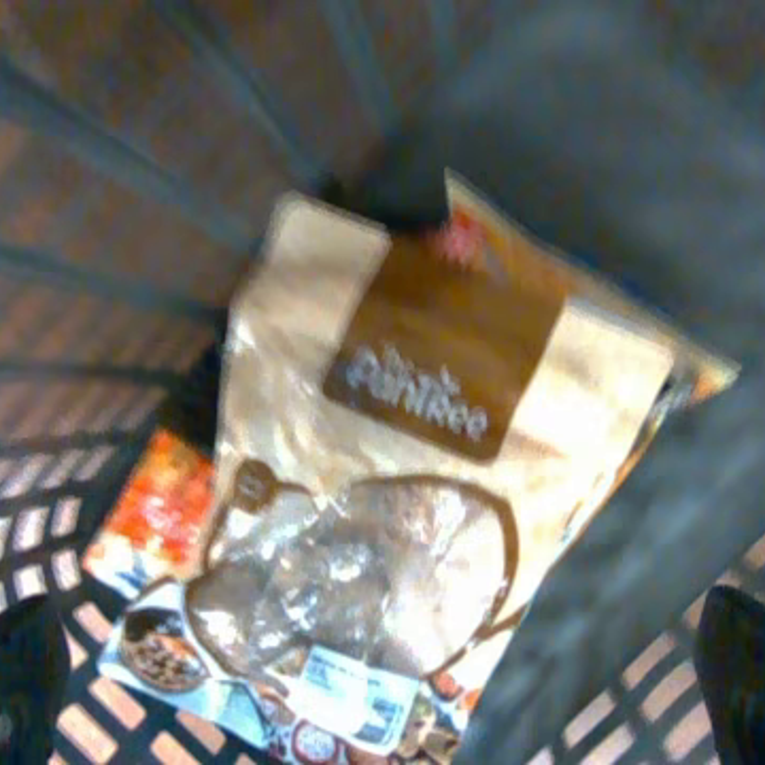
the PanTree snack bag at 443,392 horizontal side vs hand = right
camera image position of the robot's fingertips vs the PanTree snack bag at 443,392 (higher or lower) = lower
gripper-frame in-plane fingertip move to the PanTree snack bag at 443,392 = right by 2 cm, down by 4 cm
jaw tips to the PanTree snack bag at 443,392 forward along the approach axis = 15 cm
